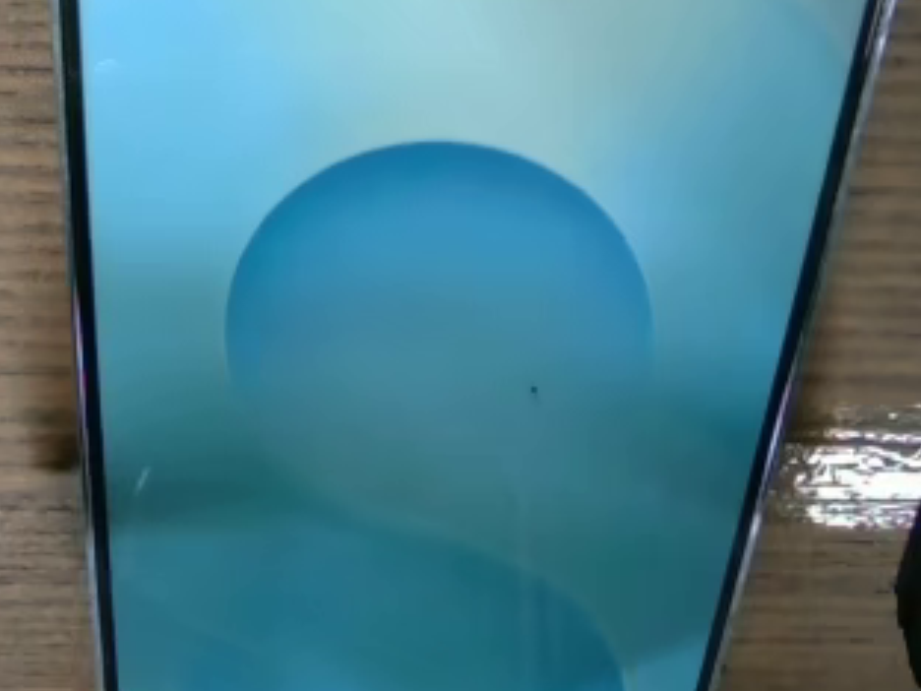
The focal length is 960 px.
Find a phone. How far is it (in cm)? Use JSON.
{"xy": [464, 60], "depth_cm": 8.3}
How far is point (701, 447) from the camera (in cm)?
9.8
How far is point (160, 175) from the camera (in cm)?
8.6
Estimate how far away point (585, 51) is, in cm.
8.3
